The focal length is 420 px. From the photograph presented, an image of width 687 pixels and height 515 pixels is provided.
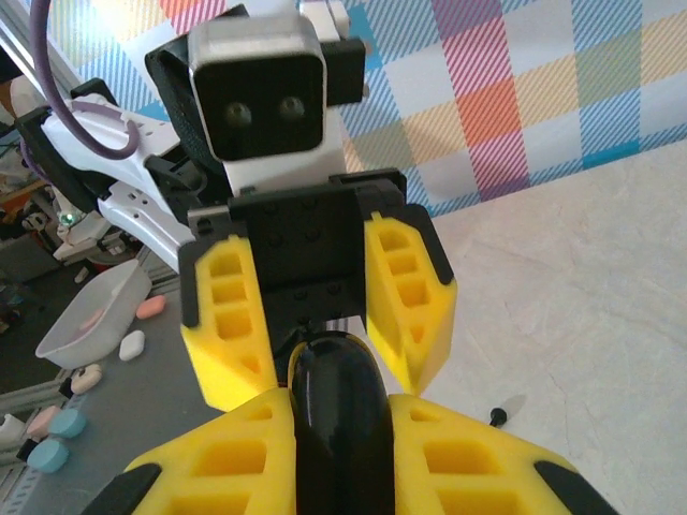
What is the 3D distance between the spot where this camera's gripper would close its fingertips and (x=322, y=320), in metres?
0.094

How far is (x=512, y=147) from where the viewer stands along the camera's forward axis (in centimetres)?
69.5

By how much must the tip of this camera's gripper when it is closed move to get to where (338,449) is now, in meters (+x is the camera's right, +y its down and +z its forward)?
(-0.001, -0.004, -0.024)

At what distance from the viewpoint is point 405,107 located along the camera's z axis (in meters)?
0.660

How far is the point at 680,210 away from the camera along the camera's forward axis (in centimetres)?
52.0

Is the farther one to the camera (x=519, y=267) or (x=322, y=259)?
(x=519, y=267)

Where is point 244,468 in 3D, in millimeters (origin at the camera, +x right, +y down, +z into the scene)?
(-15, 34, 68)

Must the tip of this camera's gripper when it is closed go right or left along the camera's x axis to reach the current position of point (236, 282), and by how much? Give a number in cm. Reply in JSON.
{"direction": "left", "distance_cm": 3.5}

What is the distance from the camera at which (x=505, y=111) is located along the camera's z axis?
0.659 metres

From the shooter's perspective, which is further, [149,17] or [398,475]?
[149,17]

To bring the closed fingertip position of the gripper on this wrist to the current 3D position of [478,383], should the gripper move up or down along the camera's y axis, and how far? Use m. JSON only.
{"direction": "down", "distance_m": 0.100}

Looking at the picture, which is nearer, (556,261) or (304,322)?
(304,322)

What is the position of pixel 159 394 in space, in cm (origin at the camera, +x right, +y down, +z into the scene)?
(-27.6, 20.8, 64.6)

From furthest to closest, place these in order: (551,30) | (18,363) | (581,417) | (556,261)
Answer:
(18,363), (551,30), (556,261), (581,417)

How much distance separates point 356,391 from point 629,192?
65.0 centimetres

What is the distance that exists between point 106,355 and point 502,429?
27.67 inches

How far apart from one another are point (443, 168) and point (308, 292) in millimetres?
600

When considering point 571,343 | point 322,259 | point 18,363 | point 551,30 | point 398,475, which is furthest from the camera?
point 18,363

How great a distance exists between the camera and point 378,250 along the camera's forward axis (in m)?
0.146

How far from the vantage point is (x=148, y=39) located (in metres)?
0.610

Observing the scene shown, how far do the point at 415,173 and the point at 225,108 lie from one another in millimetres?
626

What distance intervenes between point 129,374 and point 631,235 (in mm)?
780

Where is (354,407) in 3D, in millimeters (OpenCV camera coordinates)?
(3, 26, 75)

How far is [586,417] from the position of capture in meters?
0.385

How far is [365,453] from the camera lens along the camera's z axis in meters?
0.067

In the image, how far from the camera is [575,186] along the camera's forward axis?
0.632 m

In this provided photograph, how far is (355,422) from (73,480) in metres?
0.693
